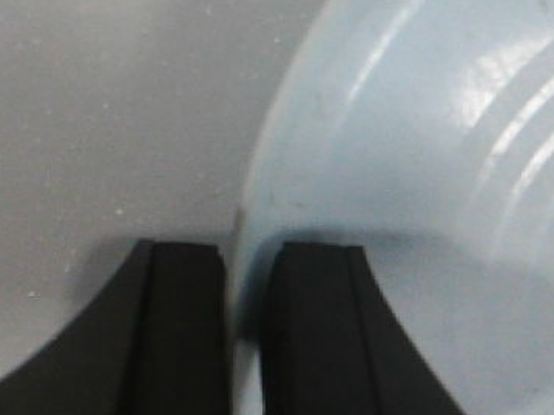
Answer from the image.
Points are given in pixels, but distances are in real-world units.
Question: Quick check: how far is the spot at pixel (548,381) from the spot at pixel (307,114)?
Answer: 6.3 cm

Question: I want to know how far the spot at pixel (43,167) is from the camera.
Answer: 11.5 cm

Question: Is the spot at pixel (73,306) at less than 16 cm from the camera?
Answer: yep

